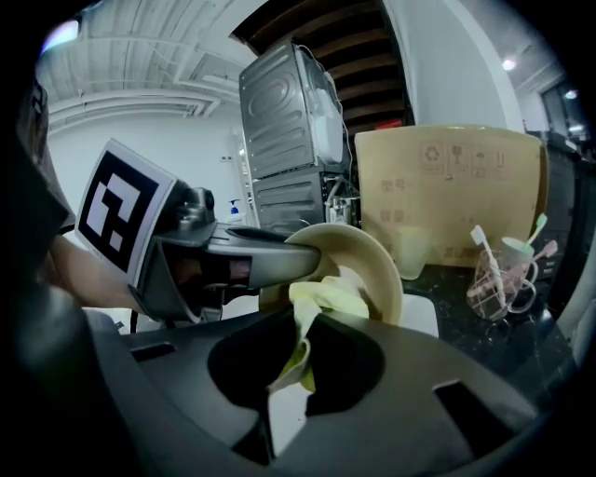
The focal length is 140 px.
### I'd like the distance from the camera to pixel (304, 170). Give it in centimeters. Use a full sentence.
The depth of pixel (304, 170) is 64.5 cm.

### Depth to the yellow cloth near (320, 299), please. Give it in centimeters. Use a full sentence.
The yellow cloth near (320, 299) appears at a camera distance of 10.4 cm.

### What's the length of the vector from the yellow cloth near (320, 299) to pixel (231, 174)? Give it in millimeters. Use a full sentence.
The direct distance between the yellow cloth near (320, 299) and pixel (231, 174) works out to 2544 mm.

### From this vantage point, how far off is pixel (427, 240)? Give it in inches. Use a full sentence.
From the viewpoint of this photo, pixel (427, 240) is 8.0 in away.

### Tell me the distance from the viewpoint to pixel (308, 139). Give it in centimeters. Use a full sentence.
The distance from the camera to pixel (308, 139) is 57.3 cm.

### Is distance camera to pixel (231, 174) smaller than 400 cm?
yep

